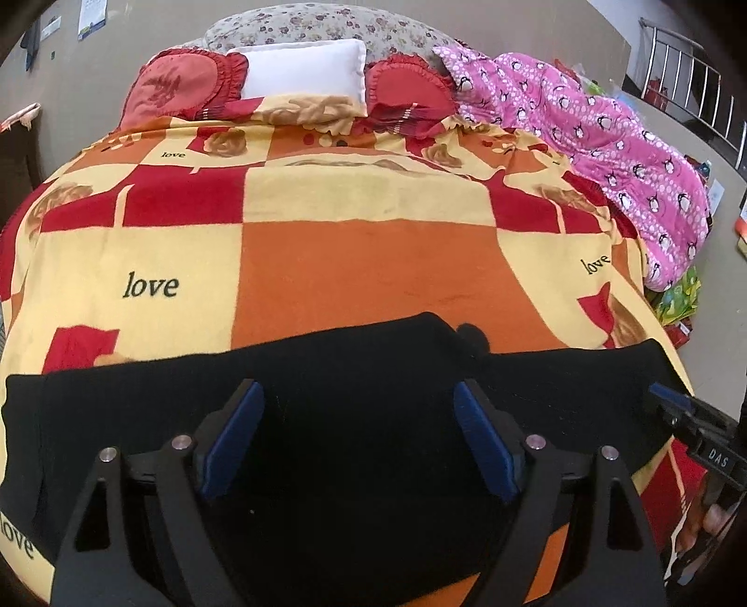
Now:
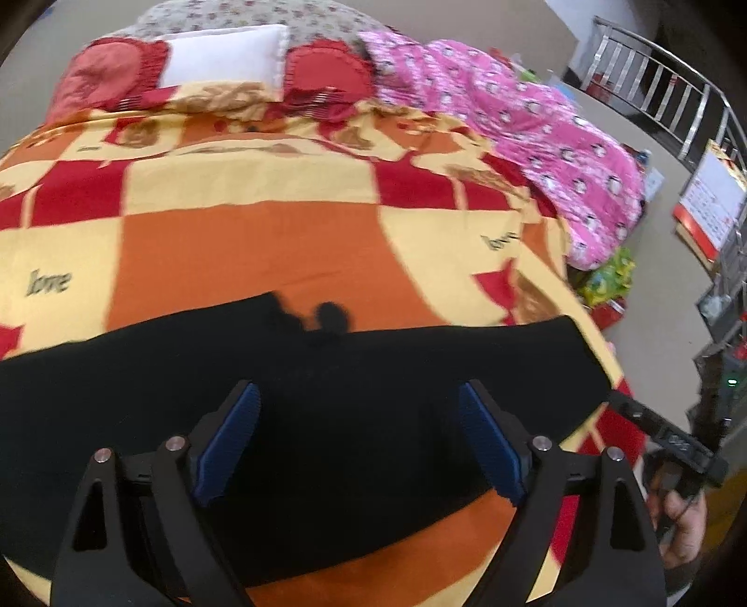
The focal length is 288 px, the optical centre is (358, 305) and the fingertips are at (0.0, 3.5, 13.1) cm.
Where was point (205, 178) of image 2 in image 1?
[336, 191]
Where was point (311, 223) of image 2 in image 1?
[442, 244]
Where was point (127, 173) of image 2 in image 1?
[242, 179]
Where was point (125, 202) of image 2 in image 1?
[243, 209]
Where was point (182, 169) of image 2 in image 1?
[307, 179]
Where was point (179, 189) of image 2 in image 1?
[307, 200]
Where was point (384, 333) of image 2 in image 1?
[518, 356]
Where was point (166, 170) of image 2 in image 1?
[288, 180]
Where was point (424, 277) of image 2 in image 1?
[540, 300]
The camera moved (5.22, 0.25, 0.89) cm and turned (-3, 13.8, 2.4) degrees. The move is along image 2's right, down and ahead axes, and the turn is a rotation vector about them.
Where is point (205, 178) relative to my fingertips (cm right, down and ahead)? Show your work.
Match in image 1: (336, 191)
Lens distortion: too large to triangulate
Estimated depth ≈ 20.4 cm
Right of the camera ≈ -13.1 cm
Down from the camera ≈ -10.9 cm
From the fingertips = (right, down, depth) − fingertips = (-13.1, -10.9, 20.4) − (0.0, 3.5, 13.1) = (-13.1, -14.4, 7.3) cm
Would the fingertips close on that exact spot? no
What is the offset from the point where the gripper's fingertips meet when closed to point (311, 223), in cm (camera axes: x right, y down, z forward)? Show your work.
Match in image 1: (442, 244)
Lens distortion: too large to triangulate
Estimated depth ≈ 24.0 cm
Right of the camera ≈ -4.0 cm
Down from the camera ≈ -7.1 cm
From the fingertips = (right, down, depth) − fingertips = (-4.0, -7.1, 24.0) − (0.0, 3.5, 13.1) = (-4.0, -10.6, 10.9) cm
Would the fingertips close on that exact spot? no
